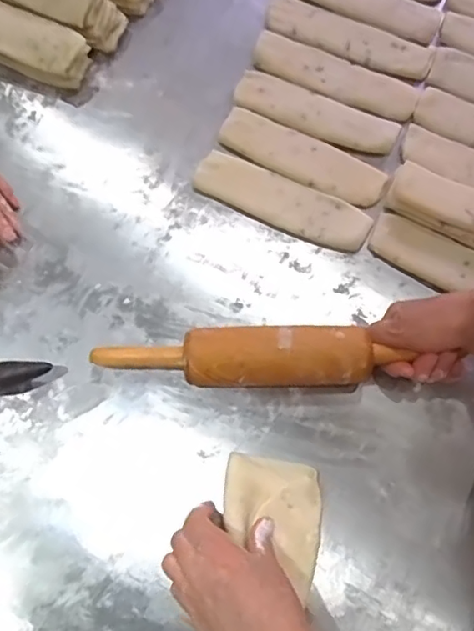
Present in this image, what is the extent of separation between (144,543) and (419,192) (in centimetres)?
43.4

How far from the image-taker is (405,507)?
1.661 feet

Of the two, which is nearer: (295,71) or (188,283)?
(188,283)

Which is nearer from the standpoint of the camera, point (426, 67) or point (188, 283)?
point (188, 283)

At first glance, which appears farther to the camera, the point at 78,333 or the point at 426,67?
the point at 426,67

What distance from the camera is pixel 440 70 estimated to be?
0.630 metres

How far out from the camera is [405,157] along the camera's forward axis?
1.978 ft

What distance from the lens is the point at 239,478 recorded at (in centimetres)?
50.2

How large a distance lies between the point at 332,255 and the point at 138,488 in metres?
0.301

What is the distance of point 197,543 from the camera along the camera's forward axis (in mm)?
440

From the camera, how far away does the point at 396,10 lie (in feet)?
2.163

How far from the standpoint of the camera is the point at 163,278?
56.8 centimetres

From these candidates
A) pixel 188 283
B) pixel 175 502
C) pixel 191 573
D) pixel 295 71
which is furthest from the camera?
pixel 295 71

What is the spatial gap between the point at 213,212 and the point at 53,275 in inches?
7.07

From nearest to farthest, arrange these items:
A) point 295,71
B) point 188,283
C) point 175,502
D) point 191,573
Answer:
point 191,573 → point 175,502 → point 188,283 → point 295,71

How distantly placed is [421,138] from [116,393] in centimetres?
43.0

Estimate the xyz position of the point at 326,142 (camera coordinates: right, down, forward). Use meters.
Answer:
(0.101, -0.196, 0.608)

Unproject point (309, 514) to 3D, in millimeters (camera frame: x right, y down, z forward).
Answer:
(64, 176, 492)

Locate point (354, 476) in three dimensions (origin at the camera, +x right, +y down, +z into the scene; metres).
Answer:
(0.109, 0.150, 0.515)

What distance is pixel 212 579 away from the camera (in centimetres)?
41.5

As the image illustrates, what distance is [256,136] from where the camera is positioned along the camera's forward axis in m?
0.603

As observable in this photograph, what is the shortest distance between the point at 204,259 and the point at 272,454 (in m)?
0.209

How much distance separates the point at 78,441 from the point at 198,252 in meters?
0.221
